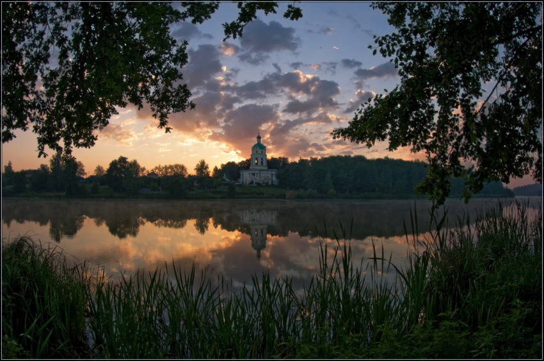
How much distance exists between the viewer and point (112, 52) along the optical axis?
555 centimetres

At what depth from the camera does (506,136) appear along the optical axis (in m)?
5.52

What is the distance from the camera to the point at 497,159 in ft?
17.1

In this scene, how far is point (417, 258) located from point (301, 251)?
28.7 feet

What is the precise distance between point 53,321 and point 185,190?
5134cm

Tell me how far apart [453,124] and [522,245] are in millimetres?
2866

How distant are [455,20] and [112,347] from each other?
7102mm

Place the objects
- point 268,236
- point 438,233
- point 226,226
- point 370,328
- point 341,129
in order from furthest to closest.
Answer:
point 226,226 → point 268,236 → point 341,129 → point 438,233 → point 370,328

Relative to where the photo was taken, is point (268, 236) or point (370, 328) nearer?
point (370, 328)

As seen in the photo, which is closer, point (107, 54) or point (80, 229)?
point (107, 54)

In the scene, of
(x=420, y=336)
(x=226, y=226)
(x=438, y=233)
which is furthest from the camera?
(x=226, y=226)

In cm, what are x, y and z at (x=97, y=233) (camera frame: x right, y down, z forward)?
(-900, 271, 1842)

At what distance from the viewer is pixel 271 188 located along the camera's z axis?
7631 centimetres

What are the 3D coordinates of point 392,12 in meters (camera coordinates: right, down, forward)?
(2.43, -3.38, 7.20)

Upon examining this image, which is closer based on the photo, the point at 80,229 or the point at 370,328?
the point at 370,328

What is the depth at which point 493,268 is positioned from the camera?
19.8ft

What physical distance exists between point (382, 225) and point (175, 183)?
37327 mm

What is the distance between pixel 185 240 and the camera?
16531 millimetres

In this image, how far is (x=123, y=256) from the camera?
12.4m

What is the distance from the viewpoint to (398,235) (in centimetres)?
1862

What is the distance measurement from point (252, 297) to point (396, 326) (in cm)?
188

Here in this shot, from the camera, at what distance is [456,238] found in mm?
7672

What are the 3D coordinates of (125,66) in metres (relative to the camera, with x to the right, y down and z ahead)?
(-2.20, -1.72, 5.38)
